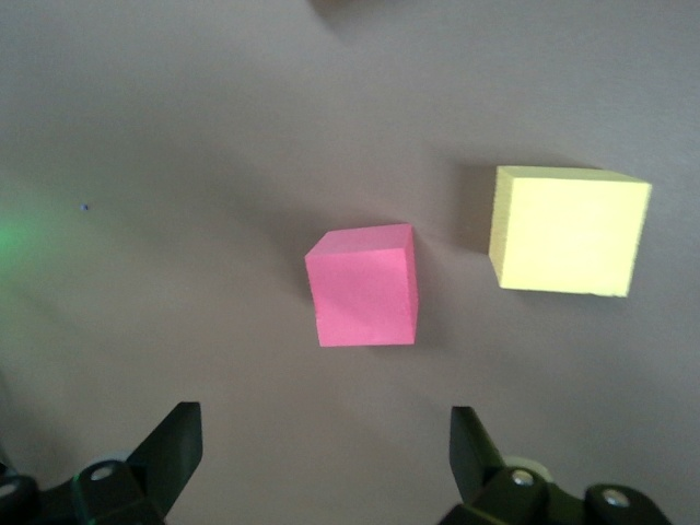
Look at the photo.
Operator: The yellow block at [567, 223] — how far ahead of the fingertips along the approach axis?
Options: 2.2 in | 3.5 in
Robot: 2.2 in
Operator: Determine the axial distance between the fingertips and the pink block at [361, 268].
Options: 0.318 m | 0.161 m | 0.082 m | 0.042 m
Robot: 0.082 m
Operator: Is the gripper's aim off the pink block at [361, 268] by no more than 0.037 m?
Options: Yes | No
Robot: No
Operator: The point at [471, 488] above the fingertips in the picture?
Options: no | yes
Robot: no
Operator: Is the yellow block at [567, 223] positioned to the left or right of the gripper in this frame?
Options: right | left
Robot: right
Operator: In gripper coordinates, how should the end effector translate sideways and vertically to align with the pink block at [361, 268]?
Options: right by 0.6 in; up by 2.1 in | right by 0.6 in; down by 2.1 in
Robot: right by 0.6 in; up by 2.1 in
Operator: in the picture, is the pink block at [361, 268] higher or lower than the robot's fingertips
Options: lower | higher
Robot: higher
